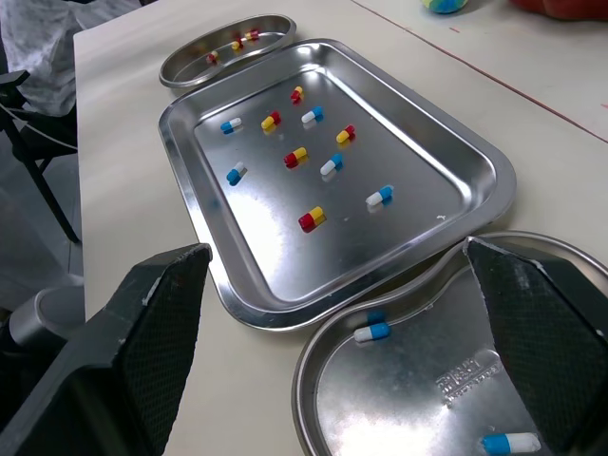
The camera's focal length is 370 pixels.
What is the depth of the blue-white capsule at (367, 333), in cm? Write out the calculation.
Physical size ≈ 2.0 cm
Edge pixels: (355, 336), (389, 328)
Size in pixels = √((389 − 355)² + (336 − 328)²) = 35 px
Depth = focal length × physical size / size in pixels = 370 × 2.0 / 35 = 21.1 cm
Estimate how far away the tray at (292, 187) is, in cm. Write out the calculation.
Physical size ≈ 20.8 cm
Edge pixels: (197, 233), (446, 114)
Size in pixels = √((446 − 197)² + (233 − 114)²) = 276 px
Depth = focal length × physical size / size in pixels = 370 × 20.8 / 276 = 27.9 cm
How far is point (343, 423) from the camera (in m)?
0.187
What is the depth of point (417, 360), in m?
0.199
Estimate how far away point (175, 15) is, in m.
0.633
